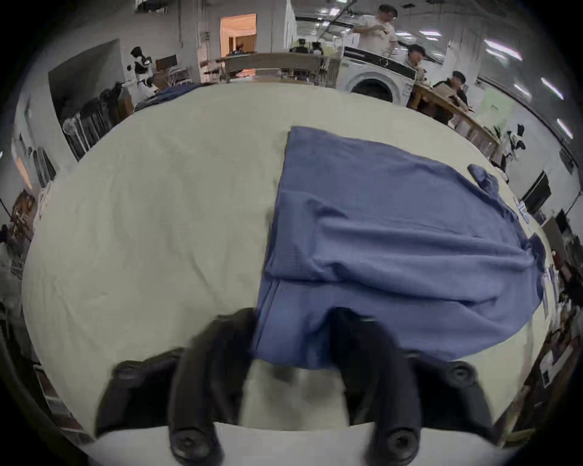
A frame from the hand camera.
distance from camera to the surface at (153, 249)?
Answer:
12.6 centimeters.
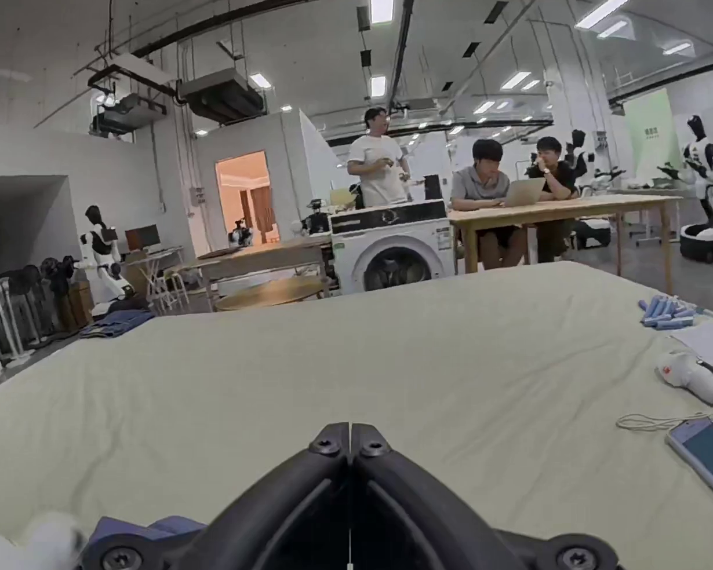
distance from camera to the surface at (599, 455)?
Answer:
27.6 centimeters.
